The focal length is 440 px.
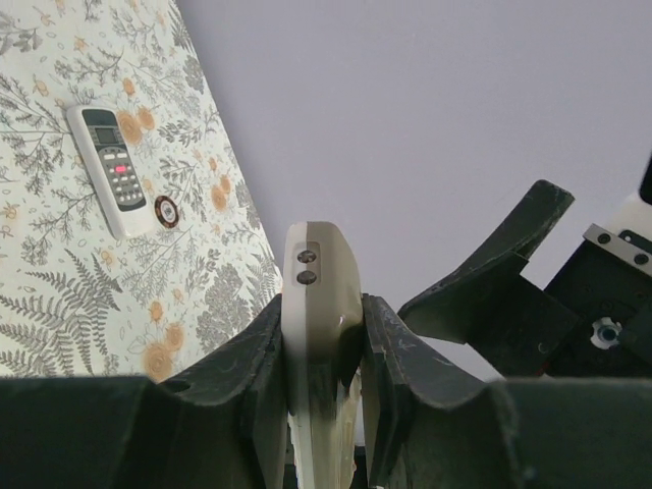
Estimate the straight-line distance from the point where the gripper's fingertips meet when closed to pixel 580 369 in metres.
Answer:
0.16

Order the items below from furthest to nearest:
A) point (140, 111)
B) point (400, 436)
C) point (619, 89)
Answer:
point (619, 89) > point (140, 111) > point (400, 436)

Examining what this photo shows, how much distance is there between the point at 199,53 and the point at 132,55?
0.20 metres

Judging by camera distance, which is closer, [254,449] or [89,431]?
[89,431]

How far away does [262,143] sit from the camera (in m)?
0.76

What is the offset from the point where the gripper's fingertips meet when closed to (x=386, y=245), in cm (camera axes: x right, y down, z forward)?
(10.7, -1.9, 63.8)

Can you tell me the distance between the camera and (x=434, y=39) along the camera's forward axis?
0.66 meters

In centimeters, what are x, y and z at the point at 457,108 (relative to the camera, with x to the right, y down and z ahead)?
(20.8, -21.4, 68.3)

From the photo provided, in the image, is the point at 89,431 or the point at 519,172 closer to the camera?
the point at 89,431

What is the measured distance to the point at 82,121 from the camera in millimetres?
416

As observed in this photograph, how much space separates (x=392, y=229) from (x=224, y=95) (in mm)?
366

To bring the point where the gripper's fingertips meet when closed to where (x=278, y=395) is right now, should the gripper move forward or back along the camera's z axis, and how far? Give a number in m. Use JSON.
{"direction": "back", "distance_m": 0.055}

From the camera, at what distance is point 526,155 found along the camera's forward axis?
688mm

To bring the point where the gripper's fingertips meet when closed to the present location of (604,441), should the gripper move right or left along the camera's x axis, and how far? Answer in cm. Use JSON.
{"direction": "right", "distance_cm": 1.8}

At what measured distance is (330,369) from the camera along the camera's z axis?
107mm

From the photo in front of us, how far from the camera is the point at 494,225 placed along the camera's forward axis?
2.416 ft

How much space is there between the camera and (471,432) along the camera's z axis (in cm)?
4.2

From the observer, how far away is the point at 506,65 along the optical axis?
0.65 m

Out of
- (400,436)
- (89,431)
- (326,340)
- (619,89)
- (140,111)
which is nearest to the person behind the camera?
(89,431)

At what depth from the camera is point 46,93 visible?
404 millimetres

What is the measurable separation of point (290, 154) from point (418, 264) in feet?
0.98

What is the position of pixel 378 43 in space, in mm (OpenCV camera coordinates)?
(81, -309, 670)

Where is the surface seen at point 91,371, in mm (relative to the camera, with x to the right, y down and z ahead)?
(-201, 109, 378)

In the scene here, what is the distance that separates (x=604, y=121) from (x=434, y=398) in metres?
0.74

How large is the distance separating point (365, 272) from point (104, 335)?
1.629ft

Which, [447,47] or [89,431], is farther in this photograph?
[447,47]

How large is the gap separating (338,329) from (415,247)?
691 millimetres
